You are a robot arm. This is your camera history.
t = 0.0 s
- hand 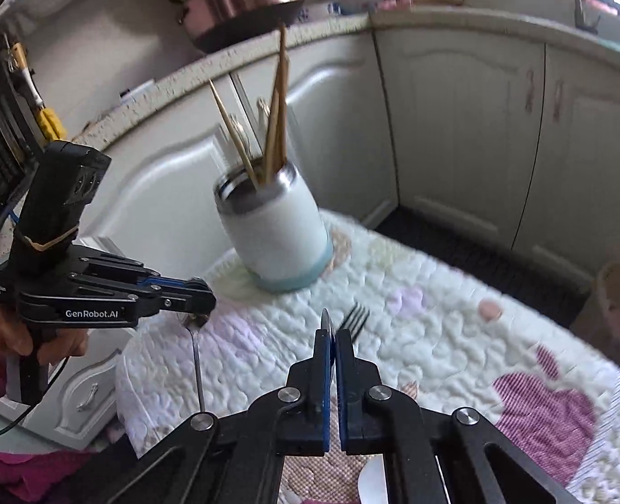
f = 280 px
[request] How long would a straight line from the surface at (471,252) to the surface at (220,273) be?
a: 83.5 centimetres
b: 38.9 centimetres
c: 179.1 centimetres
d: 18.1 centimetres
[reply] a
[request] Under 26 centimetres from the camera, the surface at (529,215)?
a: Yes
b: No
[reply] b
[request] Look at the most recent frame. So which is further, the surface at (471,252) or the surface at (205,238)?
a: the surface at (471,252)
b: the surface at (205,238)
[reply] a
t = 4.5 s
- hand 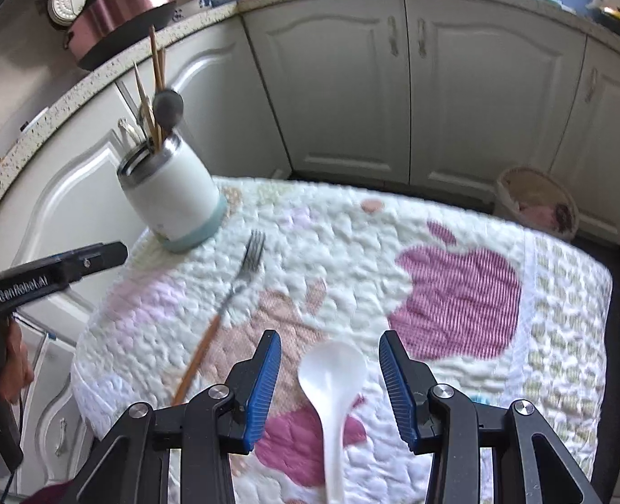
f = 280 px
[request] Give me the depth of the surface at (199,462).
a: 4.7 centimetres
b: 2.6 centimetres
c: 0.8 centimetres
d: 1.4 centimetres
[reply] a
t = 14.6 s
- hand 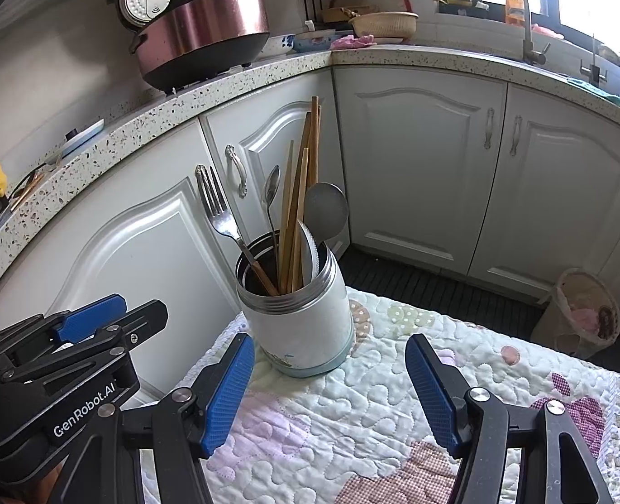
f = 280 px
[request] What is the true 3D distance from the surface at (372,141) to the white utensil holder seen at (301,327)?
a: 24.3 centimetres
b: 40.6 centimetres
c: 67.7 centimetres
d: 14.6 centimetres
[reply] c
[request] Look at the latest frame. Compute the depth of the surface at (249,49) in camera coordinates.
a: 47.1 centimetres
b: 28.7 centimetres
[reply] a
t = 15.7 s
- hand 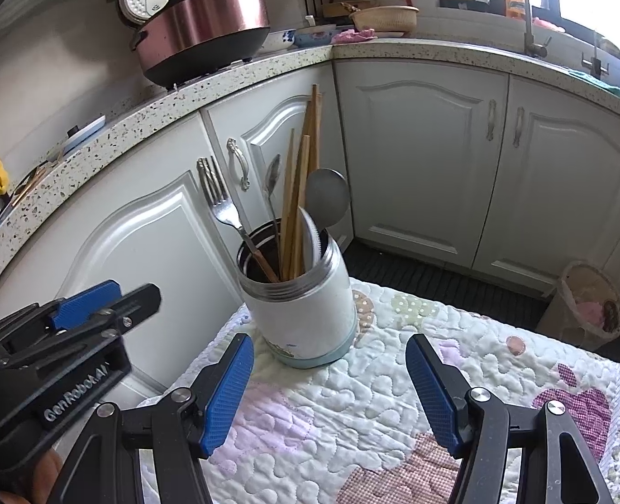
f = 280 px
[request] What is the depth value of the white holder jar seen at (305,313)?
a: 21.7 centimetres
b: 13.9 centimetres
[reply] a
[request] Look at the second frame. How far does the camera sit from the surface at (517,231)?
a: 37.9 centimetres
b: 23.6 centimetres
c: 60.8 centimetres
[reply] b
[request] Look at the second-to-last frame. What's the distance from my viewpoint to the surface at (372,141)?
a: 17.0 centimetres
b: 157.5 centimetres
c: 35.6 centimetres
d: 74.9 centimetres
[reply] d
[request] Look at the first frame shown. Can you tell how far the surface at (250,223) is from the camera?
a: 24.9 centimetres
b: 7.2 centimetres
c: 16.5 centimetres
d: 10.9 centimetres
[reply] a
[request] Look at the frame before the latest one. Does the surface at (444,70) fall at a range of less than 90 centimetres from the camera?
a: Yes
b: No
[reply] a
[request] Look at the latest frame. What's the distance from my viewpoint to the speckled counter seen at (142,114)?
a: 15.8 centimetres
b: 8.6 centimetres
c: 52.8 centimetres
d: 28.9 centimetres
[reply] d
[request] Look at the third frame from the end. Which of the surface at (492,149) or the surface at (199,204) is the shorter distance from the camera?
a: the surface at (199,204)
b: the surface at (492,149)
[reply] a
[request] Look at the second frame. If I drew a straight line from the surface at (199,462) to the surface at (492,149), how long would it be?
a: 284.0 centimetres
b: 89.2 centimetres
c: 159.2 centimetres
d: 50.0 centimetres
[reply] b
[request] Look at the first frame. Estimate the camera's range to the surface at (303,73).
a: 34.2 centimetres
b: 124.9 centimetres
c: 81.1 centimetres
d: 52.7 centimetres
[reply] d
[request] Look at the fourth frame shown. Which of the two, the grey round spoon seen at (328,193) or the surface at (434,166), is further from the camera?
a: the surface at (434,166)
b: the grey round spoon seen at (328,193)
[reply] a
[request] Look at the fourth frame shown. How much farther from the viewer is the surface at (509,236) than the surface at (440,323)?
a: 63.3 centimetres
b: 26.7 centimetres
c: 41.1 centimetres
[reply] c
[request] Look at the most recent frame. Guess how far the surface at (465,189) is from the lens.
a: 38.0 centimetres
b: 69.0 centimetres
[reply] b
